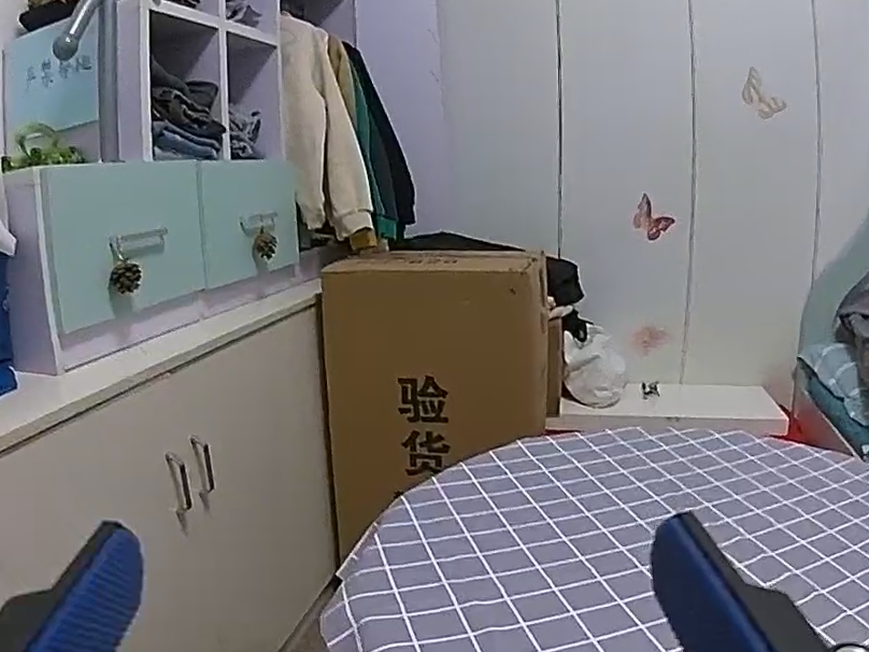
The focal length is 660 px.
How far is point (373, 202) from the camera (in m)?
1.547
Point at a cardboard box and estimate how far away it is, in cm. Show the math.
Location: (432, 344)
Edge pixels: (328, 405), (547, 390)
Span in pixels = sqrt((547 - 328)^2 + (405 - 390)^2) = 220 px
Physical span: about 46.8 cm
Distance = focal length * physical span / span in pixels = 660 * 46.8 / 220 = 140.4 cm
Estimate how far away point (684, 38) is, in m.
1.648
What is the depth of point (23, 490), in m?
0.662
